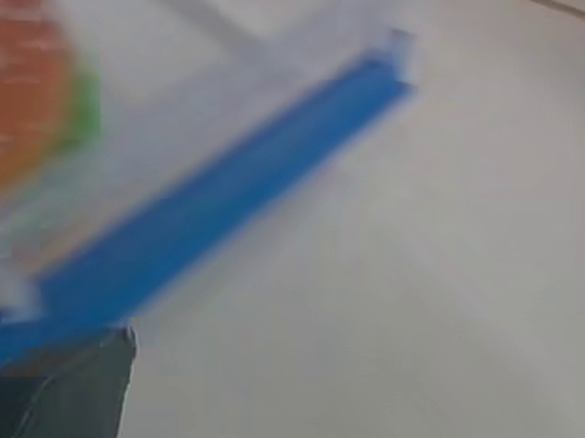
Measured from the camera, the surface at [90, 355] is 87 mm away.
The depth at the surface at [509, 19] is 259 mm.
Between the surface at [474, 4] and the surface at [71, 372], the one closer to the camera is the surface at [71, 372].
The range from the camera to the surface at [91, 386] is 85 mm.
Relative to the camera, the surface at [75, 383] sits at a depth of 80 mm.
Along the camera's viewing axis, the surface at [552, 13] is 268 mm out.
The surface at [91, 386] and the surface at [474, 4] are 216 mm apart.
